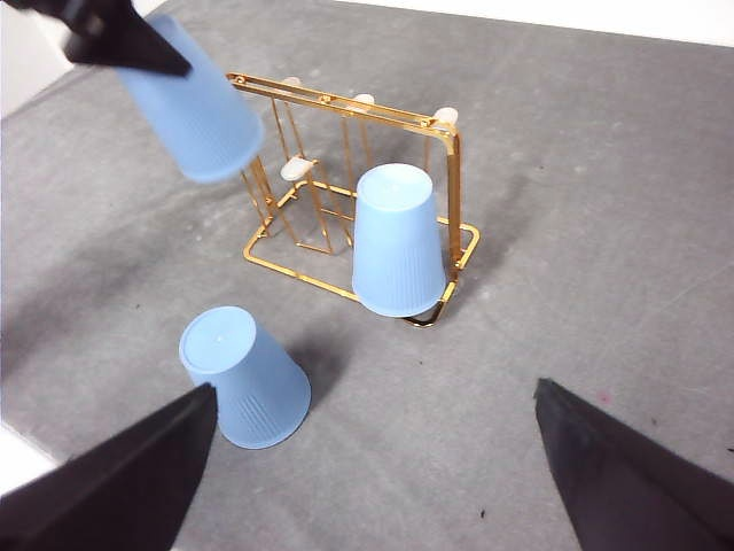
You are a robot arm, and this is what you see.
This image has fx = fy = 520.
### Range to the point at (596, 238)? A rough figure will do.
Around 51 cm.

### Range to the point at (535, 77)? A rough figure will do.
Around 68 cm.

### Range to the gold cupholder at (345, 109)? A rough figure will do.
Around 40 cm.

